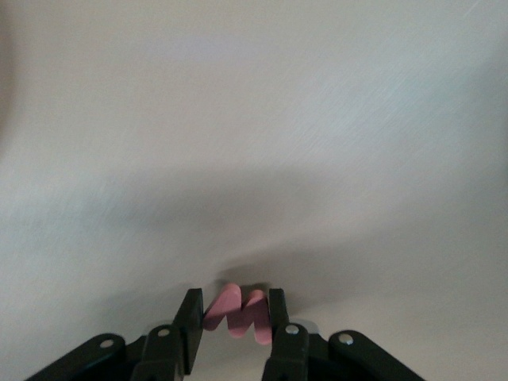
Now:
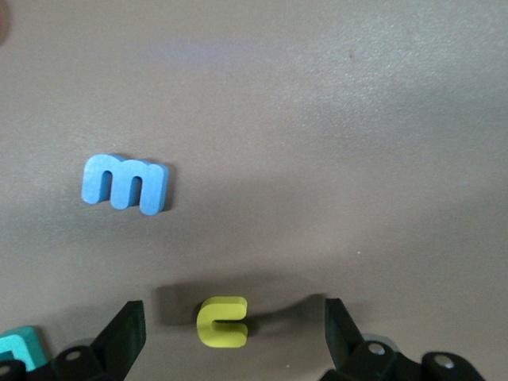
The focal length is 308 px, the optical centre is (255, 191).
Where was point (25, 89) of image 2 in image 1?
out of view
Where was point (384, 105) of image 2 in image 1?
out of view
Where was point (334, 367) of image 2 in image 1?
on the gripper
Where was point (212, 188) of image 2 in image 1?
out of view
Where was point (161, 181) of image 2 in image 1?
out of view
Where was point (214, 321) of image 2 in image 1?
out of view
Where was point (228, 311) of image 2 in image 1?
out of view
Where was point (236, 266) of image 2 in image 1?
out of view
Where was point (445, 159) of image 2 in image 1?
out of view
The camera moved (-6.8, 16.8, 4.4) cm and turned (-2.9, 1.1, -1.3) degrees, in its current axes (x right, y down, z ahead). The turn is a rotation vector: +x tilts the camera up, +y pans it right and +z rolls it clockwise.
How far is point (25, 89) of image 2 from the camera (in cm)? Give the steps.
Same point in image 1: out of view, so can't triangulate
Estimated depth ~ 14.3 cm
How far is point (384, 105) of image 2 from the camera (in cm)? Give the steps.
Same point in image 1: out of view, so can't triangulate
Estimated depth ~ 14.0 cm
